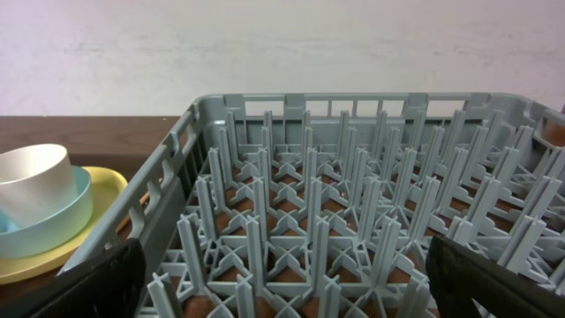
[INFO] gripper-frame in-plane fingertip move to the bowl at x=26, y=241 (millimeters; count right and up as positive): -249, -119
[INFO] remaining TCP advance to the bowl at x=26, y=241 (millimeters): 145
